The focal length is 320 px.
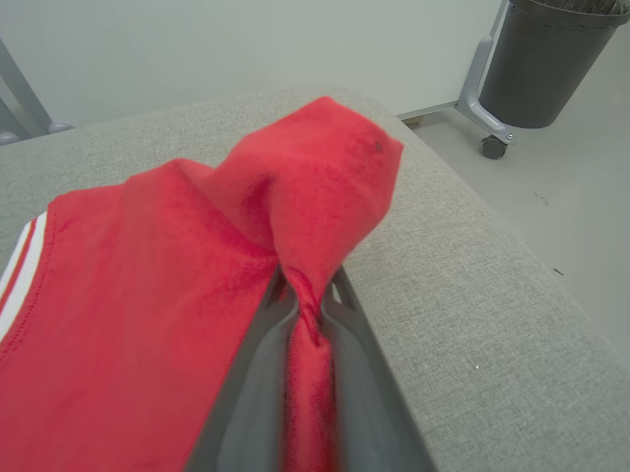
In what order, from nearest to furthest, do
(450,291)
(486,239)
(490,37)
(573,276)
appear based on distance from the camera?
(450,291), (486,239), (573,276), (490,37)

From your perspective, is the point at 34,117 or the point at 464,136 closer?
the point at 34,117

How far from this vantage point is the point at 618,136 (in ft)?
2.87

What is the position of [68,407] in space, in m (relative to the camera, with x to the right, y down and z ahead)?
(-0.104, 0.073, 0.129)

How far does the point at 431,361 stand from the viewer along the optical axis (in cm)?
17.1

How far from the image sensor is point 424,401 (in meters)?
0.16

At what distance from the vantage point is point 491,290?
200mm

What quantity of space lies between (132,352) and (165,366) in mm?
19

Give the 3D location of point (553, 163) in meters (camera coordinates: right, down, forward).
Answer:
(0.588, -0.179, 0.817)

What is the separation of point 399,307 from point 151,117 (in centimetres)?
30.3

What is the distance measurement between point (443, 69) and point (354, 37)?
270mm

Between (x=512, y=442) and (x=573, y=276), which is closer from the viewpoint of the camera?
(x=512, y=442)

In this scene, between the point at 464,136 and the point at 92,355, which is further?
the point at 464,136

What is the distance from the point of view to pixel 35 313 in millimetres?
157

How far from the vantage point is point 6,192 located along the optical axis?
0.775 ft

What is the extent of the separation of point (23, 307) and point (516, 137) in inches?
41.57

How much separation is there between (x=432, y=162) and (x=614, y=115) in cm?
103.6

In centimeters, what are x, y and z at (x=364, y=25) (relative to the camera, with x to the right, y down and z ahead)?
(9.7, -41.2, 62.9)

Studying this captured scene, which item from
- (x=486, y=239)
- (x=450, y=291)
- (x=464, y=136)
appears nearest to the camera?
(x=450, y=291)

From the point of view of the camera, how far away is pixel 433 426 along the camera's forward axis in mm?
151

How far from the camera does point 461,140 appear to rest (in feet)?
2.91

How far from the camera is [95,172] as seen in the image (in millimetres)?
253

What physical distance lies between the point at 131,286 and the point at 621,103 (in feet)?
4.47
